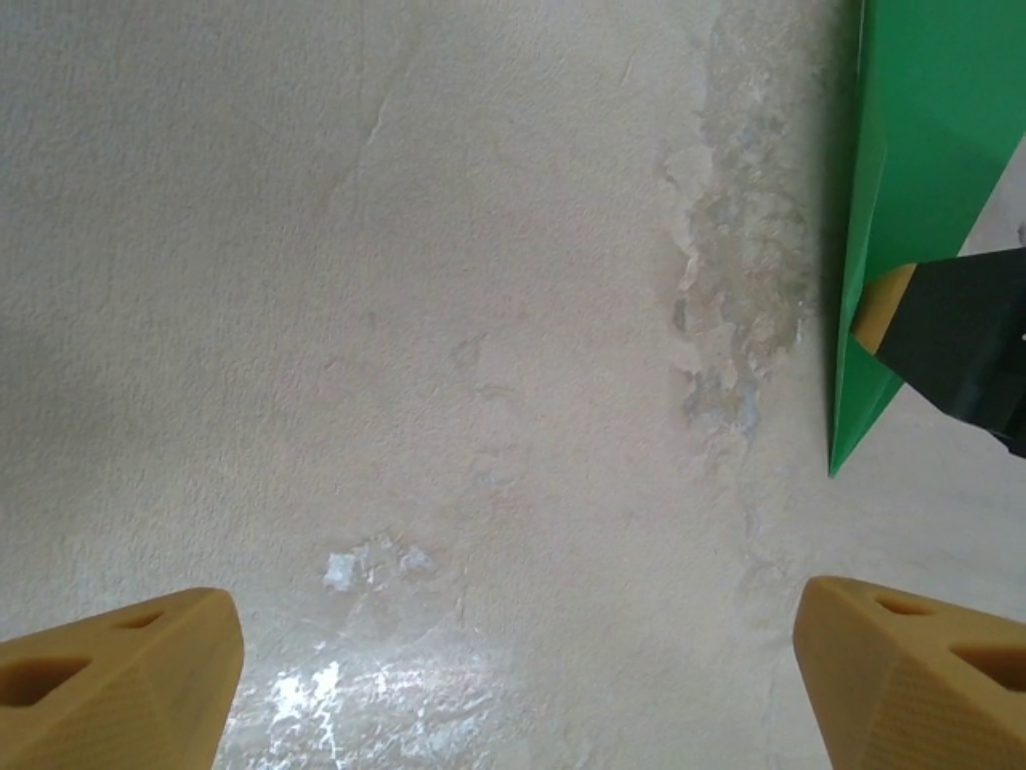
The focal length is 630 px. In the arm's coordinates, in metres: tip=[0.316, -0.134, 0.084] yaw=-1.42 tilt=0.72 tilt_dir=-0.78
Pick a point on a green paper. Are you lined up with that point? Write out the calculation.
Green paper: pixel (941, 63)
Spot straight below the gripper: (345, 510)
Error right in the picture ≈ 0.236 m
Error up in the picture ≈ 0.155 m
Picture right, in the arm's axes = (cos(yaw), sin(yaw)) = (cos(-1.42), sin(-1.42)) = (0.150, -0.989)
Picture up, in the arm's axes = (-sin(yaw), cos(yaw)) = (0.989, 0.150)
Move = error right × picture right + error up × picture up = 0.236 × (0.150, -0.989) + 0.155 × (0.989, 0.150) = (0.189, -0.210) m
Target = tip + move = (0.316, -0.134) + (0.189, -0.210) = (0.505, -0.344) m
Length of the move = √(0.189² + (-0.210)²) = 0.283 m
Lined up (within 0.02 m)? 0.283 ≥ 0.02, so no
